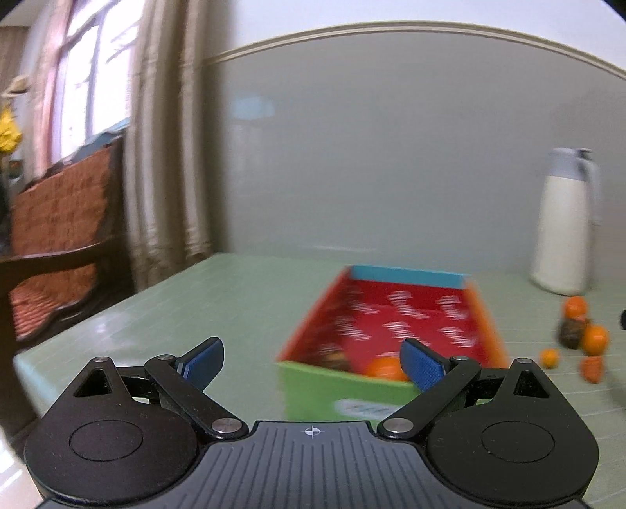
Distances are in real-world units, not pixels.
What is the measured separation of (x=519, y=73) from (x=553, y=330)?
50.0 cm

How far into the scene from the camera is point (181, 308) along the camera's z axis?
0.383 m

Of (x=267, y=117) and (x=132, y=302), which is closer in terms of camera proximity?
(x=132, y=302)

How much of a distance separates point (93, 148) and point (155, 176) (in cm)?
45.3

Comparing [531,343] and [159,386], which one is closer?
[159,386]

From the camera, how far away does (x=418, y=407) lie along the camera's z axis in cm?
6.7

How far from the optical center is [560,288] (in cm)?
37.3

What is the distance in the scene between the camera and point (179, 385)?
7.6 cm

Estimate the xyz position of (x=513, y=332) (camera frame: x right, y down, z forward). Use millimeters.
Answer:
(251, 77, 298)

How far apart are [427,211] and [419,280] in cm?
23.8

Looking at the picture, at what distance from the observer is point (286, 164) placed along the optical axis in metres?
0.612

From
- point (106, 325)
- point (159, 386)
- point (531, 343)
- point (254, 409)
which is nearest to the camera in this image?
point (159, 386)

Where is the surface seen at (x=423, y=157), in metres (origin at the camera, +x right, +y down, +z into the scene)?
(0.216, -0.222, 0.510)

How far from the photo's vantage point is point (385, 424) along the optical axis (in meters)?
0.061

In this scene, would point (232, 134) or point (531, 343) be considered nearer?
point (531, 343)

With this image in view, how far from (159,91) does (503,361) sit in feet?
2.564

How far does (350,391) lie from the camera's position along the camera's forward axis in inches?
6.70

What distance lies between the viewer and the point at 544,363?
219 mm

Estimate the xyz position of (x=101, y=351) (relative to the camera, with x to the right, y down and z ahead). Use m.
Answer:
(-0.243, 0.093, 0.261)

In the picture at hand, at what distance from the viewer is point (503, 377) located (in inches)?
3.12

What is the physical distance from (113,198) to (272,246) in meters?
0.474

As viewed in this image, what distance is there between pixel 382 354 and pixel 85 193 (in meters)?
0.920

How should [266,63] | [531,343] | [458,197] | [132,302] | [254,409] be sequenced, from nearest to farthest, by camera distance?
[254,409] → [531,343] → [132,302] → [458,197] → [266,63]
